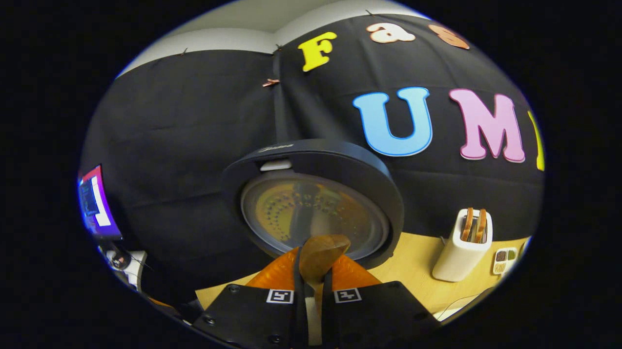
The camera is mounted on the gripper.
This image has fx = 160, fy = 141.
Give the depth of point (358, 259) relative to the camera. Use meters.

0.200

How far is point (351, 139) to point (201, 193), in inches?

35.3

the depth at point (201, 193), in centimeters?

77.8

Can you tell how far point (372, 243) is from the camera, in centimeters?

17.8

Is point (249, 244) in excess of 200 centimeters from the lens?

no

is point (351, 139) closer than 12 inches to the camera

no

